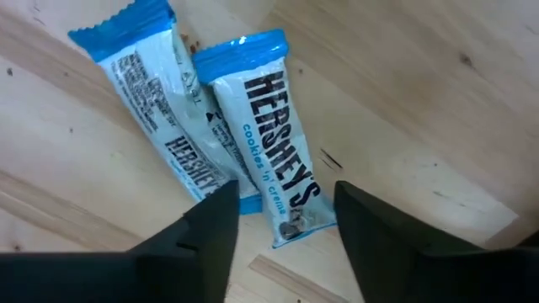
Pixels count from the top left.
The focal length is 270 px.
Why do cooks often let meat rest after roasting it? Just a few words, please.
To help it keep its juices
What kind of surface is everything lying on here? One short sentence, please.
Everything is lying on a light wooden surface.
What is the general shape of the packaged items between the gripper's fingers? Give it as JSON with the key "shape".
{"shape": "rectangular"}
Which way is the bars at column 244, row 144 from the hand, and how far along each of the hand's axes?
0.7 inches to the left, 0.9 inches up, 0.2 inches back
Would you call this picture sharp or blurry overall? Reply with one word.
Blurry
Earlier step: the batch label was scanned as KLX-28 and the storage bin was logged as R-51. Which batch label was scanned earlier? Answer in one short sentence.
The batch label scanned earlier was KLX-28.
